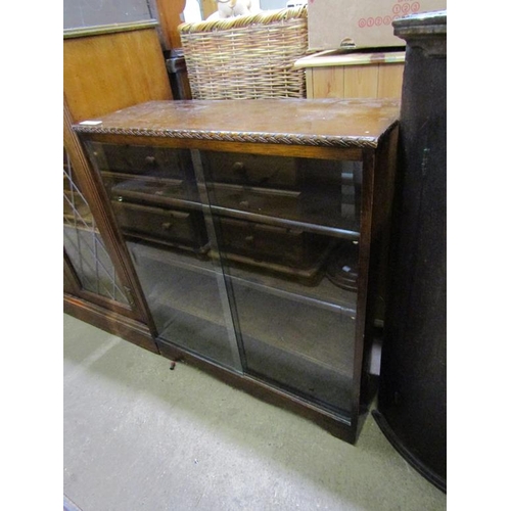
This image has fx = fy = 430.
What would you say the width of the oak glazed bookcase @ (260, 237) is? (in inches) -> Around 38.6 in
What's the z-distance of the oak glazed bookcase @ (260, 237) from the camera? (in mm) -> Around 1192 mm
